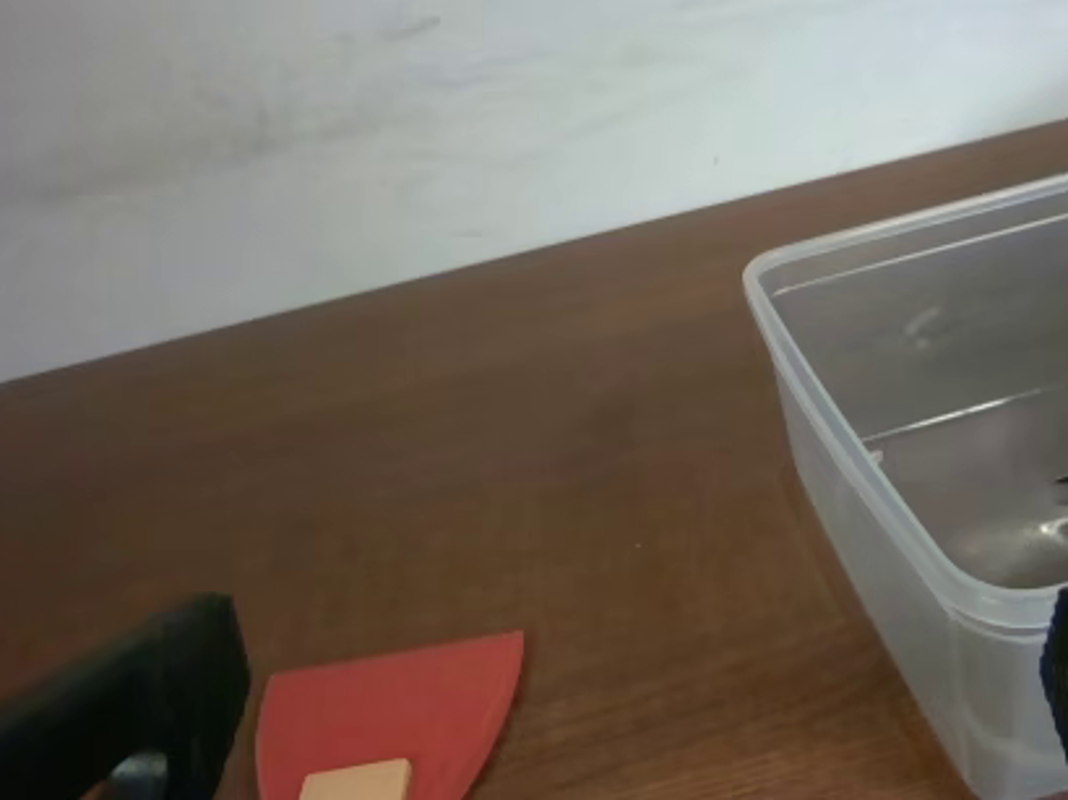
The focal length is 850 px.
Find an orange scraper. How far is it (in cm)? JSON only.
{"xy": [407, 707], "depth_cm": 29.0}
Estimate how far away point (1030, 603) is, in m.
0.18
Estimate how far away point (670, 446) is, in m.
0.40
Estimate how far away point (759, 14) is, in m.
0.58
